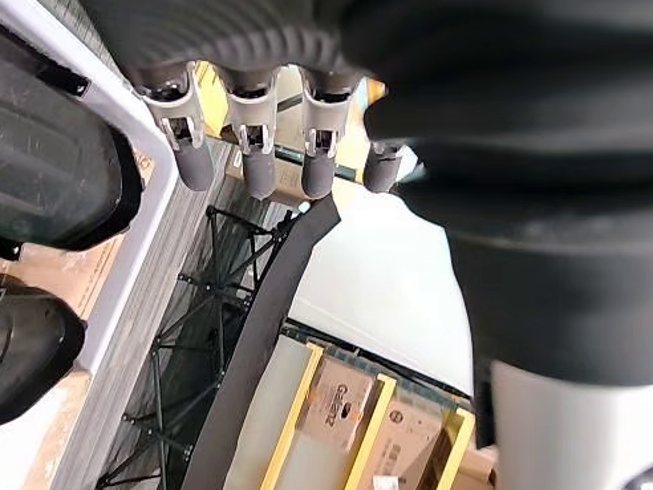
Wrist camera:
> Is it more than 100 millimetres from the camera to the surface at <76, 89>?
yes
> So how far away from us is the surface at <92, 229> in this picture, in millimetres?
around 375 millimetres
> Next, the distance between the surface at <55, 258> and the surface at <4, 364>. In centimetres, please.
around 10.5 centimetres
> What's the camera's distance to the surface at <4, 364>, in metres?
around 0.325 metres
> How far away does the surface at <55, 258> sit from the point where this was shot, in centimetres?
around 37.9 centimetres
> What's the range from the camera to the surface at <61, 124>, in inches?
around 11.9 inches
